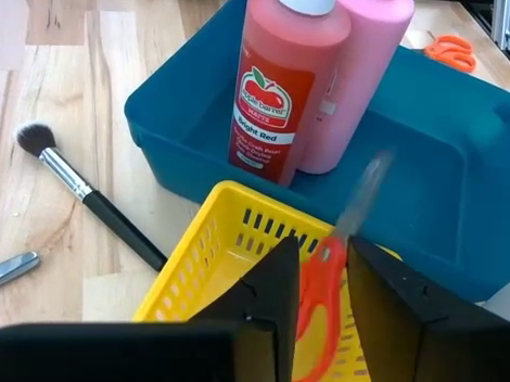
Right or left: which direction should I push the dark-handled brush seen at <36, 141> to close its gap with the photo's centre line? Right.
Say someone nudges the blue tray seen at <450, 215> straight away from the middle of the picture. Would it slide left or right? Right.
